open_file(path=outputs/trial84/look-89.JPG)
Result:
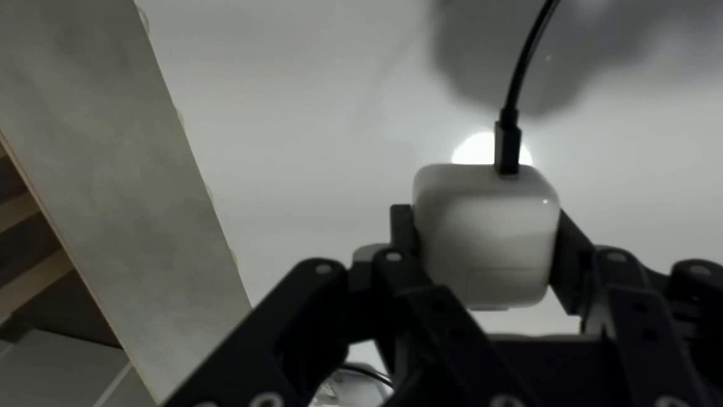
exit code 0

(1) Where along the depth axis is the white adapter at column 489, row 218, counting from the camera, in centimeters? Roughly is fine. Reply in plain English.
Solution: Relative to the camera, the white adapter at column 489, row 218 sits at a depth of 14 cm.
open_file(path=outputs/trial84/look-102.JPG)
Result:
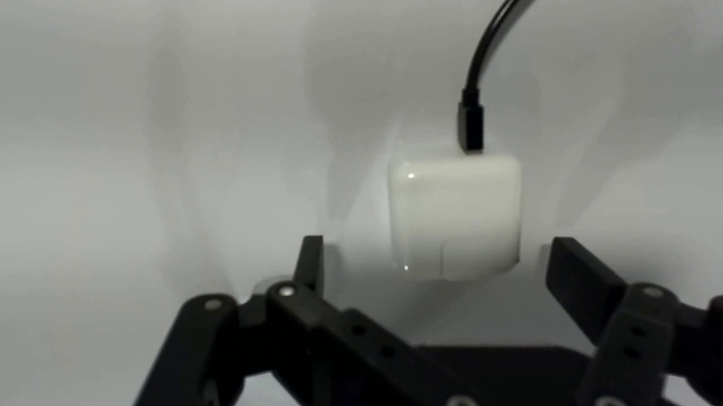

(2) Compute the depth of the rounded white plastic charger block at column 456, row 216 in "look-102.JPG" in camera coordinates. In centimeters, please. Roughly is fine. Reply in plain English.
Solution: The depth of the rounded white plastic charger block at column 456, row 216 in "look-102.JPG" is 15 cm.
